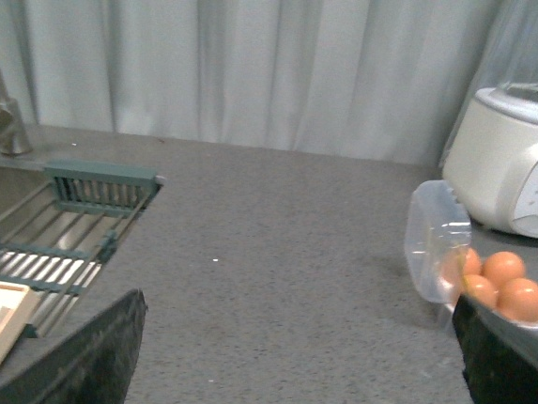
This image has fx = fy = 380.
> From the tips of the fingers, how far is it to the egg-filled box seen at (434, 234)?
10.0 inches
